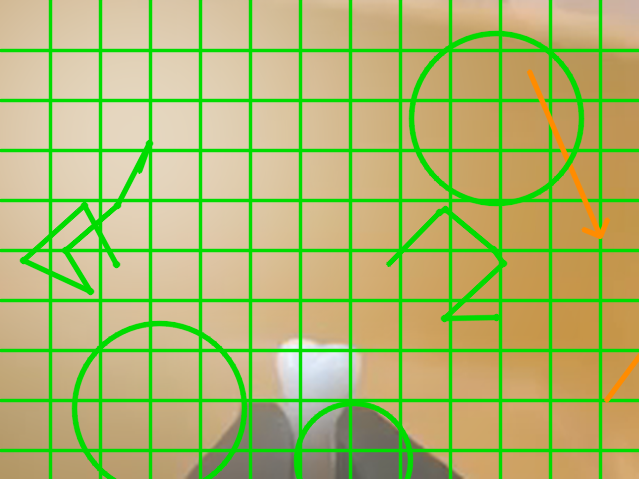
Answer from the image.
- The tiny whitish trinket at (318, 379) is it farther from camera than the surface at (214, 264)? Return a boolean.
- false
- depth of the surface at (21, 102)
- approx. 0.141 meters
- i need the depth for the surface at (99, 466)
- approx. 0.157 meters
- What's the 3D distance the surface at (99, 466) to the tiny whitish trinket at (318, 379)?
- approx. 0.070 meters
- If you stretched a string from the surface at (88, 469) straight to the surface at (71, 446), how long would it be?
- approx. 0.005 meters
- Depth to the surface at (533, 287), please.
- approx. 0.162 meters
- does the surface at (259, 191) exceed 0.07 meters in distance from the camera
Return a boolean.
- true
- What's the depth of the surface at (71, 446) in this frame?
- approx. 0.158 meters
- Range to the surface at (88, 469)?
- approx. 0.156 meters
